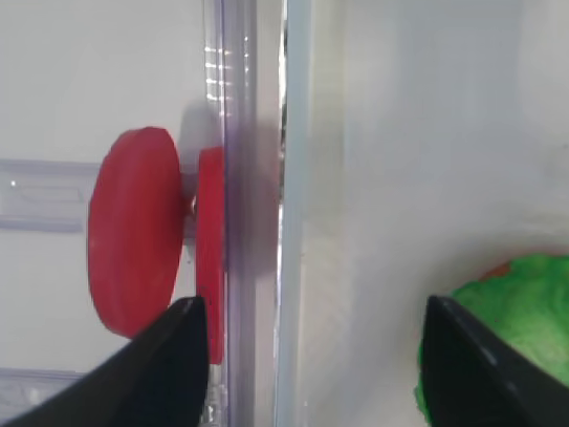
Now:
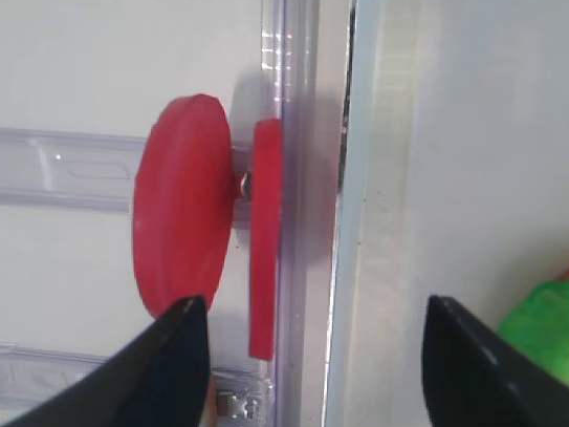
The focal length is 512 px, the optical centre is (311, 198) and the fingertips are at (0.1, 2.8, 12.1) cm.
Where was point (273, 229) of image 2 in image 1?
[218, 245]
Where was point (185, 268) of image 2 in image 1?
[138, 282]
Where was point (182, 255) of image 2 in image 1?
[135, 271]
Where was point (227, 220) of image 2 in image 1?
[178, 238]
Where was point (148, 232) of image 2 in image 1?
[102, 251]
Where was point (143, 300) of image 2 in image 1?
[98, 315]
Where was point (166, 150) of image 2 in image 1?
[118, 177]
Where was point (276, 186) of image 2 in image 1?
[219, 206]
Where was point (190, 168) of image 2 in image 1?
[140, 193]
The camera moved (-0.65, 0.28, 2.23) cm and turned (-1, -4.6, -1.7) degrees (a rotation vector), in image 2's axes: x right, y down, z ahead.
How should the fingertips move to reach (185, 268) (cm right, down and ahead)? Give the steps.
Same point in image 1: (138, 282)
Lens distortion: small
Corrected for the turn = (138, 282) rotated by (1, 4.6, 1.7) degrees = (181, 267)
Parallax in x = 181 - 185 = -4 px, too small to triangulate
Depth ≈ 16.2 cm
Right of the camera = (x - centre x) × depth / focal length = (185 - 311) × 16.2 / 512 = -4.0 cm
Down from the camera = (y - centre y) × depth / focal length = (268 - 198) × 16.2 / 512 = 2.2 cm
From the fingertips = (right, down, depth) - fingertips = (-4.0, 2.2, 16.2) - (0.1, 2.8, 12.1) = (-4.1, -0.6, 4.1) cm
Between the fingers? no
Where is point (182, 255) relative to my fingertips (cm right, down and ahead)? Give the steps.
Same point in image 1: (135, 271)
Lens distortion: small
Corrected for the turn = (135, 271) rotated by (1, 4.6, 1.7) degrees = (178, 256)
Parallax in x = 178 - 182 = -4 px, too small to triangulate
Depth ≈ 15.9 cm
Right of the camera = (x - centre x) × depth / focal length = (182 - 311) × 15.9 / 512 = -4.0 cm
Down from the camera = (y - centre y) × depth / focal length = (255 - 198) × 15.9 / 512 = 1.8 cm
From the fingertips = (right, down, depth) - fingertips = (-4.0, 1.8, 15.9) - (0.1, 2.8, 12.1) = (-4.1, -1.0, 3.8) cm
Between the fingers? no
